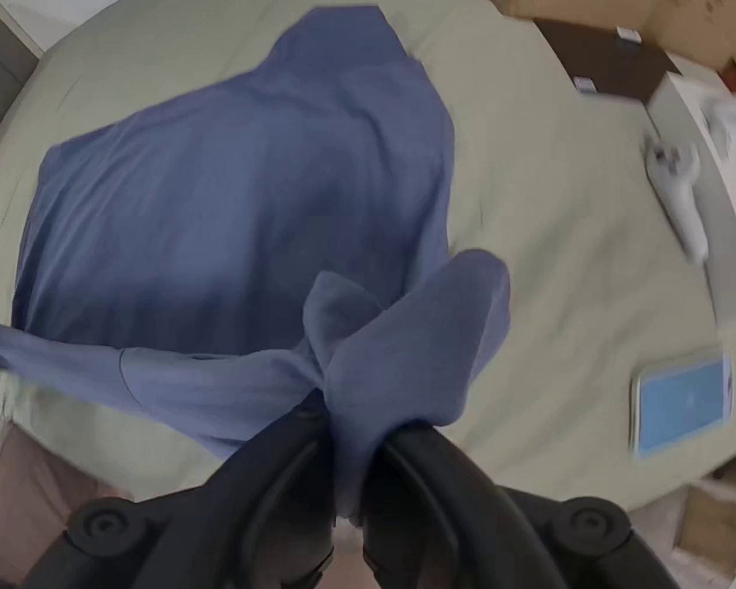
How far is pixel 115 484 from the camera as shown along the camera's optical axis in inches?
10.12

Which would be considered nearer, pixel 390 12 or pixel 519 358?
pixel 519 358

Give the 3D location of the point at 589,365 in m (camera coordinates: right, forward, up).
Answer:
(0.192, 0.247, -0.067)

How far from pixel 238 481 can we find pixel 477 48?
1.539 ft

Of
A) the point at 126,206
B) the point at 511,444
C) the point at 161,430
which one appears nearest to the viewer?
the point at 511,444

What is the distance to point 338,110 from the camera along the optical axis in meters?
0.312

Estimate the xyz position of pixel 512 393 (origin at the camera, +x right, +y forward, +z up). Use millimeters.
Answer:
(118, 251, -82)

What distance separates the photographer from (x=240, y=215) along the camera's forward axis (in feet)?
0.980

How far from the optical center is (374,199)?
0.290 metres

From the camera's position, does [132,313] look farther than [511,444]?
Yes

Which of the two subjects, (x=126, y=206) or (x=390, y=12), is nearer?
(x=126, y=206)

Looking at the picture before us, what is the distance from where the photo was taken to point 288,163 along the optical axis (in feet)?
1.007

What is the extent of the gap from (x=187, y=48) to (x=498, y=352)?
24.31 inches

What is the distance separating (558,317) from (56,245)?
60.9 cm

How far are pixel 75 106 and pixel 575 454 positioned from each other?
92.8 centimetres

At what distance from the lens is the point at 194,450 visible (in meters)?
0.263

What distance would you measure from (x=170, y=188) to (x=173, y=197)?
1.7cm

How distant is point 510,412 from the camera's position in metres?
0.248

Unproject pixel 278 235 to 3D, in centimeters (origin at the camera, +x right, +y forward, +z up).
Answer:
(-8.2, 29.2, 5.3)

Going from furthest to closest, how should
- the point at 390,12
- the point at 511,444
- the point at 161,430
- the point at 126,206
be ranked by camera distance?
the point at 390,12 → the point at 126,206 → the point at 161,430 → the point at 511,444

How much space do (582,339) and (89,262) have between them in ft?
1.747

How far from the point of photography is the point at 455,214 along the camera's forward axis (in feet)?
0.939

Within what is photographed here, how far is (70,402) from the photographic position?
280 mm
